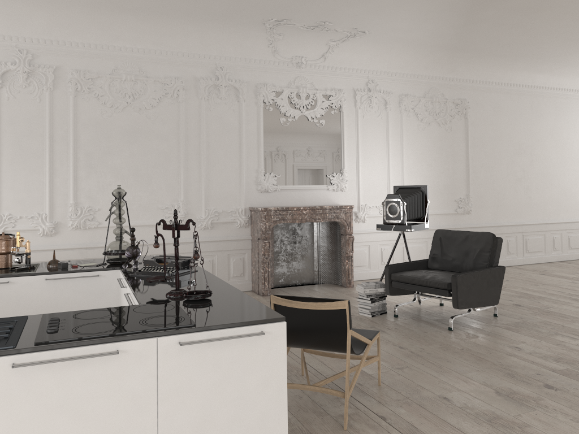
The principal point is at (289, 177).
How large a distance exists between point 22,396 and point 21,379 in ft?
0.21

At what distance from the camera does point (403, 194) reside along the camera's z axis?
6597 millimetres

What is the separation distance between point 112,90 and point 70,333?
5247 mm

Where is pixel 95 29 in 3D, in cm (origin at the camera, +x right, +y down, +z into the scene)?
(-256, -195, 660)

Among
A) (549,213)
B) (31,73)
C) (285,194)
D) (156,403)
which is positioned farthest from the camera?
(549,213)

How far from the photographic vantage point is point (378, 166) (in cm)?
834

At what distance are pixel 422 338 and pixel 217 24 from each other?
4822mm

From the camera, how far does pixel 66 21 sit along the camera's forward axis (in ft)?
21.1

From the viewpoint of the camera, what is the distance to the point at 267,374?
7.34 feet

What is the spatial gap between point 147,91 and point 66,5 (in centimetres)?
144

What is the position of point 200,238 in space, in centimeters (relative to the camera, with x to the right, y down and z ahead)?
(-127, 88, 712)

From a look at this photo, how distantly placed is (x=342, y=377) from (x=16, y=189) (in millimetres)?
4718

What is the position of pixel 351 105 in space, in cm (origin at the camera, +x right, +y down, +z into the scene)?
(102, -116, 818)

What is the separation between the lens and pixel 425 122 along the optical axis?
875 centimetres

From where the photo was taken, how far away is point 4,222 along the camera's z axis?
6183 mm

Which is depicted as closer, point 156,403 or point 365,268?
point 156,403

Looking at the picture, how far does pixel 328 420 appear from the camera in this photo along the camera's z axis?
3187mm

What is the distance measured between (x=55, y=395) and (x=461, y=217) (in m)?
8.12

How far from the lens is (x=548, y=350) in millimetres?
4501

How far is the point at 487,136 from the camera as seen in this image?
930 centimetres

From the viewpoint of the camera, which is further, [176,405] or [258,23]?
[258,23]

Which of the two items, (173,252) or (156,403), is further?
(173,252)

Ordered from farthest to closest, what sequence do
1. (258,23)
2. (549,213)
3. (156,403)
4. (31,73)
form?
(549,213)
(258,23)
(31,73)
(156,403)
